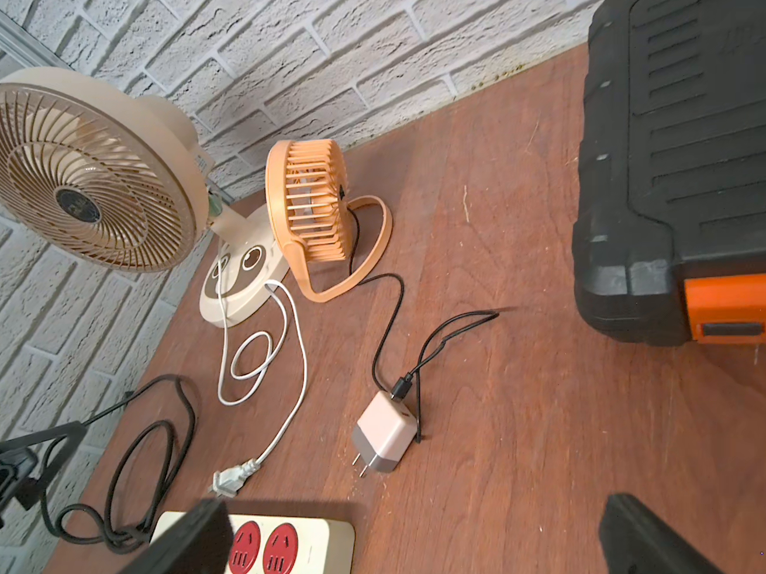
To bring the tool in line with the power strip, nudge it left.
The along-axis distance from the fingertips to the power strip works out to 12.2 cm.
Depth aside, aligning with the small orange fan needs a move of 11.4 cm left and 1.7 cm up.
